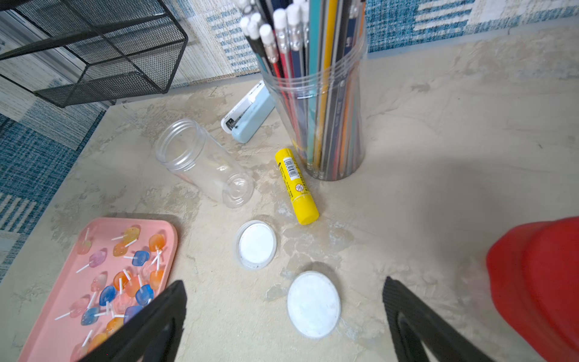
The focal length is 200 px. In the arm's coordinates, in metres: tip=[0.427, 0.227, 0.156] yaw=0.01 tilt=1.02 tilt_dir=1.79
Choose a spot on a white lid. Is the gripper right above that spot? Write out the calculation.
White lid: pixel (313, 304)
Where the gripper would land: (327, 300)
Error right in the image ≈ -0.015 m
Error up in the image ≈ -0.003 m
Image right, in the arm's axes = (cos(yaw), sin(yaw)) = (cos(0.01), sin(0.01)) = (1.000, 0.010)
Image up, in the arm's axes = (-sin(yaw), cos(yaw)) = (-0.010, 1.000)
Move = error right * image right + error up * image up = -0.015 * (1.000, 0.010) + (-0.003) * (-0.010, 1.000) = (-0.015, -0.003) m
Target = tip + move = (0.427, 0.227) + (-0.015, -0.003) = (0.412, 0.224) m
Length of the move = sqrt((-0.015)^2 + (-0.003)^2) = 0.015 m
Lined up (within 0.02 m)? 0.015 < 0.02, so yes
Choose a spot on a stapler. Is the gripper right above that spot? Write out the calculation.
Stapler: pixel (248, 115)
Where the gripper would land: (327, 300)
Error right in the image ≈ -0.099 m
Error up in the image ≈ 0.239 m
Image right, in the arm's axes = (cos(yaw), sin(yaw)) = (cos(0.01), sin(0.01)) = (1.000, 0.010)
Image up, in the arm's axes = (-sin(yaw), cos(yaw)) = (-0.010, 1.000)
Move = error right * image right + error up * image up = -0.099 * (1.000, 0.010) + 0.239 * (-0.010, 1.000) = (-0.101, 0.238) m
Target = tip + move = (0.427, 0.227) + (-0.101, 0.238) = (0.326, 0.465) m
Length of the move = sqrt((-0.101)^2 + 0.238^2) = 0.259 m
Lined up (within 0.02 m)? 0.259 >= 0.02, so no
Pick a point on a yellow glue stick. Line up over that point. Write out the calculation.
Yellow glue stick: pixel (295, 184)
Where the gripper would land: (327, 300)
Error right in the image ≈ -0.025 m
Error up in the image ≈ 0.115 m
Image right, in the arm's axes = (cos(yaw), sin(yaw)) = (cos(0.01), sin(0.01)) = (1.000, 0.010)
Image up, in the arm's axes = (-sin(yaw), cos(yaw)) = (-0.010, 1.000)
Move = error right * image right + error up * image up = -0.025 * (1.000, 0.010) + 0.115 * (-0.010, 1.000) = (-0.026, 0.115) m
Target = tip + move = (0.427, 0.227) + (-0.026, 0.115) = (0.401, 0.342) m
Length of the move = sqrt((-0.026)^2 + 0.115^2) = 0.118 m
Lined up before moving (within 0.02 m)? 0.118 >= 0.02, so no
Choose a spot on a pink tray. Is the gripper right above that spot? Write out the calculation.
Pink tray: pixel (53, 313)
Where the gripper would land: (327, 300)
Error right in the image ≈ -0.418 m
Error up in the image ≈ -0.018 m
Image right, in the arm's axes = (cos(yaw), sin(yaw)) = (cos(0.01), sin(0.01)) = (1.000, 0.010)
Image up, in the arm's axes = (-sin(yaw), cos(yaw)) = (-0.010, 1.000)
Move = error right * image right + error up * image up = -0.418 * (1.000, 0.010) + (-0.018) * (-0.010, 1.000) = (-0.418, -0.022) m
Target = tip + move = (0.427, 0.227) + (-0.418, -0.022) = (0.009, 0.205) m
Length of the move = sqrt((-0.418)^2 + (-0.022)^2) = 0.419 m
Lined up (within 0.02 m)? 0.419 >= 0.02, so no
